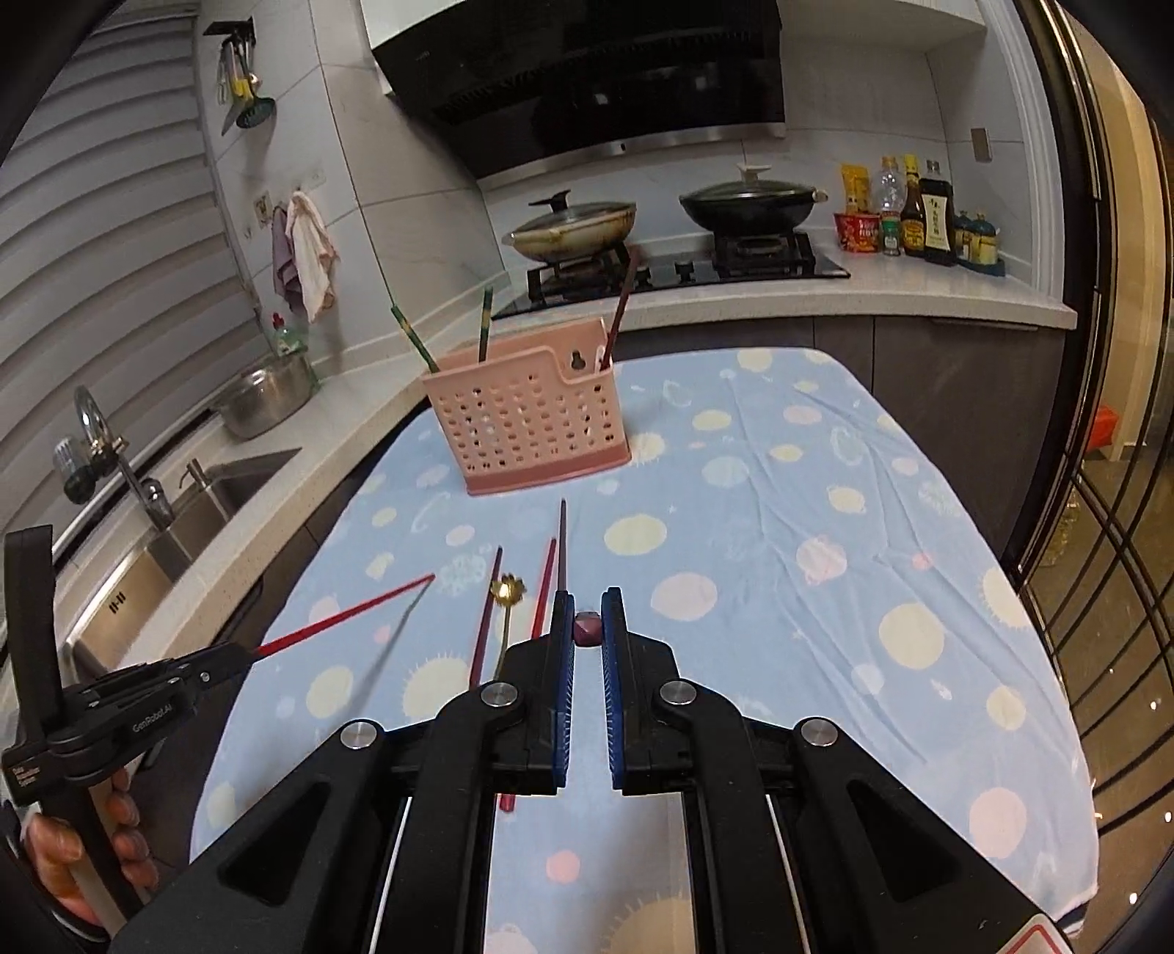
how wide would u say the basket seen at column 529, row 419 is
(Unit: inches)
Just about 7.1in.

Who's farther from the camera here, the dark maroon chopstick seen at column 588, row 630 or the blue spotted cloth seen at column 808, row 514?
The blue spotted cloth is the farther one.

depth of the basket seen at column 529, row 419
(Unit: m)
The basket seen at column 529, row 419 sits about 0.442m away.

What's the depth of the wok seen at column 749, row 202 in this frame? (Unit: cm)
That's 73.3cm.

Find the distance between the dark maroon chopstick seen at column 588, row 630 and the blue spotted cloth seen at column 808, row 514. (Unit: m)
Estimated: 0.298m.

